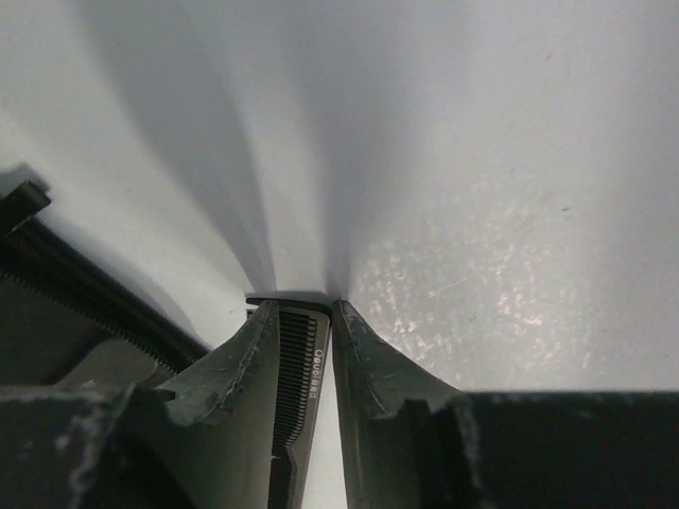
<question>which is deeper the surface at 265,348 or the surface at 15,290</question>
<answer>the surface at 15,290</answer>
<question>How far is it from the surface at 77,146 over to the surface at 654,112? (Unit: centimeters)</question>
<answer>14.0 cm</answer>
<question>Is the surface at 77,146 less than 20 cm away from where the picture was taken? (yes/no)</question>
<answer>yes</answer>
